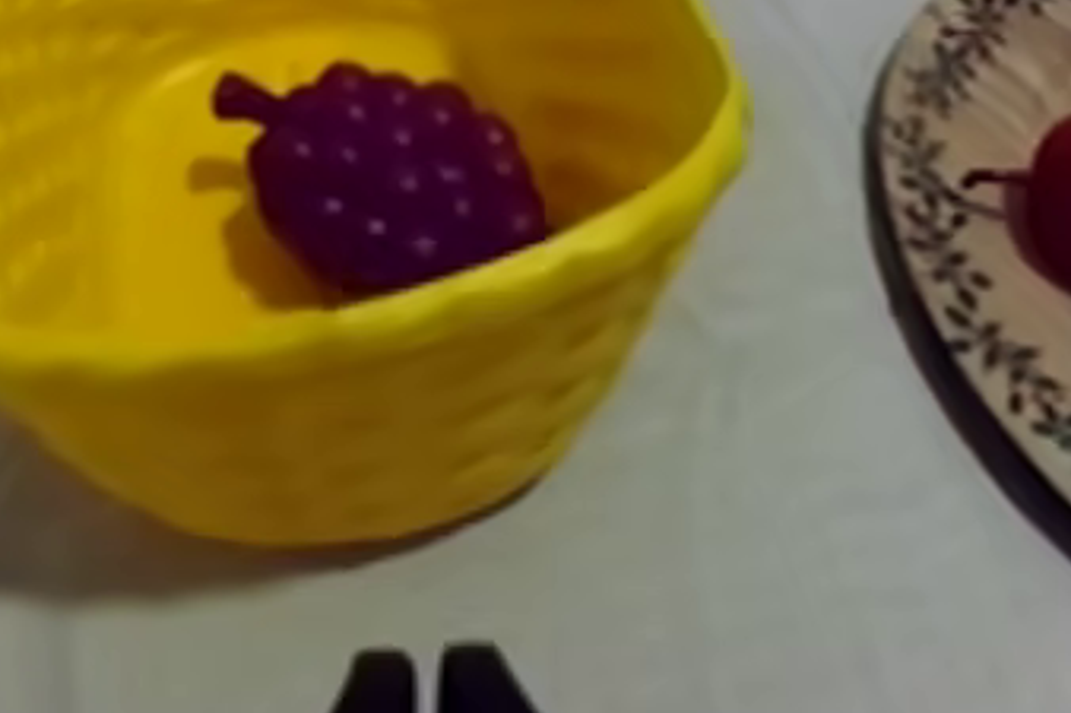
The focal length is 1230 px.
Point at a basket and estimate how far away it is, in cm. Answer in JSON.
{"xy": [277, 423], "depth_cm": 24.8}
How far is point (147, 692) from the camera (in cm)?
30.9
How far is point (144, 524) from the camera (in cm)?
33.5
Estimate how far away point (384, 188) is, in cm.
32.7
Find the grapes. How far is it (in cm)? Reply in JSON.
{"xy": [391, 179], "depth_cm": 32.7}
